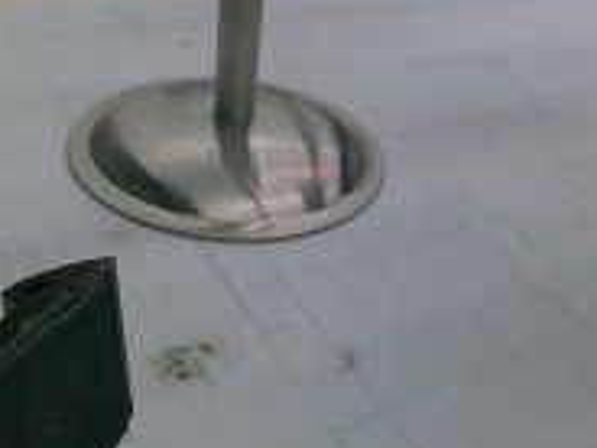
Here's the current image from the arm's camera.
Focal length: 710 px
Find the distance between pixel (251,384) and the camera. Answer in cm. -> 23.4 cm
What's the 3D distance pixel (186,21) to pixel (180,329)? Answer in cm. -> 28.6 cm
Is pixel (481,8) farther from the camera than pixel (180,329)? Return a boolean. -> true
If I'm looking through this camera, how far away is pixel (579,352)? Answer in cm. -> 26.0 cm
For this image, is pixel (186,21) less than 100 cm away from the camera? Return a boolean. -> true
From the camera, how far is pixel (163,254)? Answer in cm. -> 28.3 cm
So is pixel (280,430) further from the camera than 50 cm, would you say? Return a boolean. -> false
